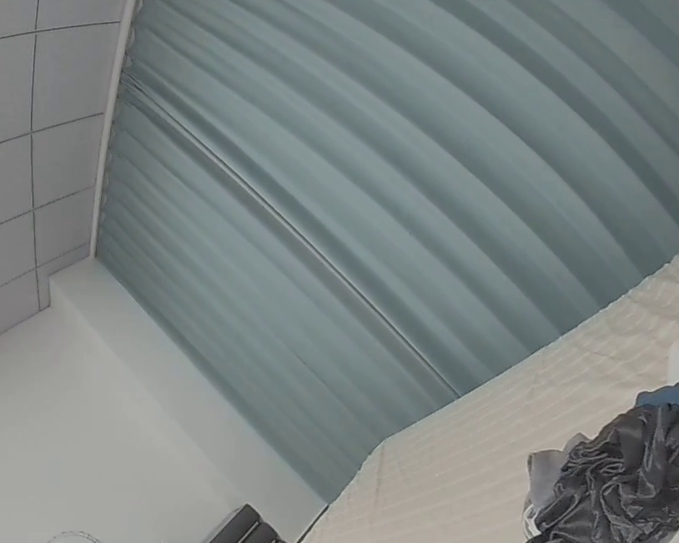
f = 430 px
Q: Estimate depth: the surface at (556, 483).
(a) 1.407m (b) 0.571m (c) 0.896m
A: b
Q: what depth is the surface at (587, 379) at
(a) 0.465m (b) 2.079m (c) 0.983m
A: c
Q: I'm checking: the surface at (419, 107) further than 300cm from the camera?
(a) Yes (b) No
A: b
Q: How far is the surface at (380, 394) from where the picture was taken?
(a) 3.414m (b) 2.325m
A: b
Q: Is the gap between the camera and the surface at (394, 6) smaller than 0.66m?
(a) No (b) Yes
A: a
